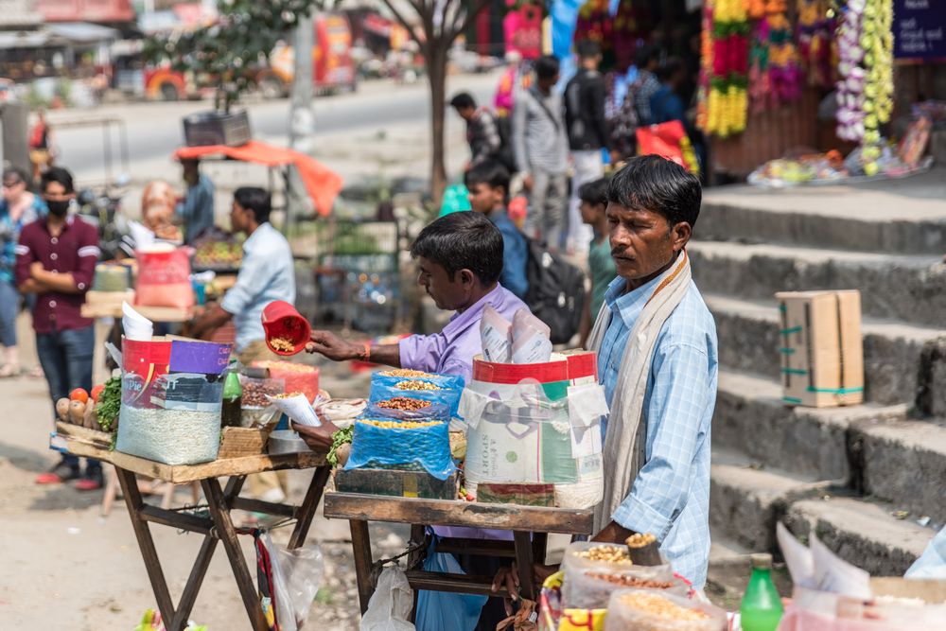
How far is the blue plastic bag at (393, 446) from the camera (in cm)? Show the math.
Edges: (349, 454), (455, 466)
Real span ≈ 27.1 cm
Span in pixels = √((455 − 349)² + (466 − 454)²) = 107 px
Focal length ≈ 1220 px
Depth = focal length × real span / span in pixels = 1220 × 27.1 / 107 = 309.0 cm
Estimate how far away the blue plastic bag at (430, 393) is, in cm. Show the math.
Edges: (370, 383), (460, 397)
Real span ≈ 25.9 cm
Span in pixels = √((460 − 370)² + (397 − 383)²) = 91 px
Depth = focal length × real span / span in pixels = 1220 × 25.9 / 91 = 347.2 cm
